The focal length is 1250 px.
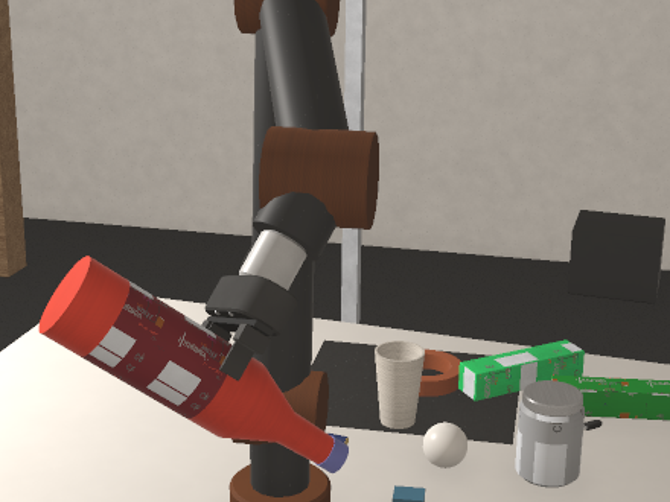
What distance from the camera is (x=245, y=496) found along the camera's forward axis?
1453 mm

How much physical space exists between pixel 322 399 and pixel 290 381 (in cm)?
5.2

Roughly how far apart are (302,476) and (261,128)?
16.22 inches

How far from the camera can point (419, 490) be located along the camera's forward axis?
1488 mm

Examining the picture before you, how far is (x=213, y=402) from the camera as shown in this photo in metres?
1.080

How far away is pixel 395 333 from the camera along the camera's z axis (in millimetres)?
1984

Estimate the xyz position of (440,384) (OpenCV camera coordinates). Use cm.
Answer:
(15.0, 18.9, 177.4)

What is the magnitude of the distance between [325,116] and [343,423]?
0.639 m

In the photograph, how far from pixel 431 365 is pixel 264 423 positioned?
78.1 centimetres

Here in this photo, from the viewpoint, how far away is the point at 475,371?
1758mm

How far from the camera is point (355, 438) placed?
165.8cm

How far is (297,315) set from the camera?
1394 mm

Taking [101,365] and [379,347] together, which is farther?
[379,347]

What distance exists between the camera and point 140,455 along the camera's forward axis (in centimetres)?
161.1

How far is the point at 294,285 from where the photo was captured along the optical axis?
138.2cm

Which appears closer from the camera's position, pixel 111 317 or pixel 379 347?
pixel 111 317

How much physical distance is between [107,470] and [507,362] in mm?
584

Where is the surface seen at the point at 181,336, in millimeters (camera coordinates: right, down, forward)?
(-130, 73, 1068)

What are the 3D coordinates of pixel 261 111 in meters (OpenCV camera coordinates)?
(-0.080, -0.150, 1.343)

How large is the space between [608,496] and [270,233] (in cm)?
64.1
